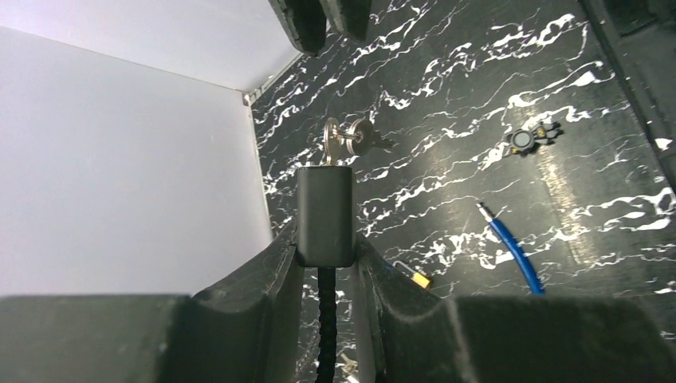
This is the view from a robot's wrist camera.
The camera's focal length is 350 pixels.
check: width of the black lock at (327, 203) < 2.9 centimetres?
Yes

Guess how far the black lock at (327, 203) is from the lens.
~103 millimetres

